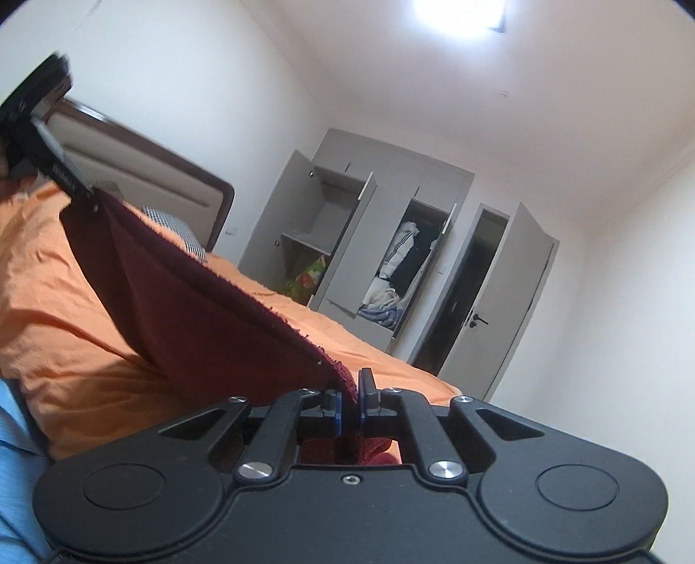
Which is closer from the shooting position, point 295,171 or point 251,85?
point 251,85

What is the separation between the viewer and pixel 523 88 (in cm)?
174.1

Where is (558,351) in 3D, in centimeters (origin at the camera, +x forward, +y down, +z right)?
(252.4, 45.4, 184.0)

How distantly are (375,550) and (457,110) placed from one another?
10.205ft

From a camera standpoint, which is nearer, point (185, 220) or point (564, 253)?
point (185, 220)

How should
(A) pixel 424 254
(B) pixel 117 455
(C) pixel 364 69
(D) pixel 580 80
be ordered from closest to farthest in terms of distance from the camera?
(B) pixel 117 455 < (D) pixel 580 80 < (C) pixel 364 69 < (A) pixel 424 254

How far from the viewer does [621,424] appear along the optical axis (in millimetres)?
1135

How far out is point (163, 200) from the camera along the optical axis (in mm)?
1885

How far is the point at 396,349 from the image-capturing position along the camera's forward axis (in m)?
3.189

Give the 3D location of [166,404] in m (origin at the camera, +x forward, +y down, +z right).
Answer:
(0.352, 0.132, -0.243)

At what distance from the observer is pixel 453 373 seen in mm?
2589

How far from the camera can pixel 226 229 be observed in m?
3.001

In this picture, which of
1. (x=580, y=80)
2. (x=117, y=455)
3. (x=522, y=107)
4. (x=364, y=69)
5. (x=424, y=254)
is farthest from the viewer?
(x=424, y=254)

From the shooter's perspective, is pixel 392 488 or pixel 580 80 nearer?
pixel 392 488

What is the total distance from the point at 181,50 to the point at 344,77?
5.483ft

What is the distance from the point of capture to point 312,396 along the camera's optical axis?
0.332 ft

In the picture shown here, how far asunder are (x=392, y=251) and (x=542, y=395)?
208.9 centimetres

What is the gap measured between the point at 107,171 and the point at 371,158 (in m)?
2.701

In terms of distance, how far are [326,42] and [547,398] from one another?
142.79 inches

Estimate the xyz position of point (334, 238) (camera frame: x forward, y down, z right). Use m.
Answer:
(4.019, -0.779, -0.266)

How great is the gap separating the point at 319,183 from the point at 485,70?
2591mm

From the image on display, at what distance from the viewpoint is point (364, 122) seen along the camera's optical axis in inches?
133.31

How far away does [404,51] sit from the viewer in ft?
6.549
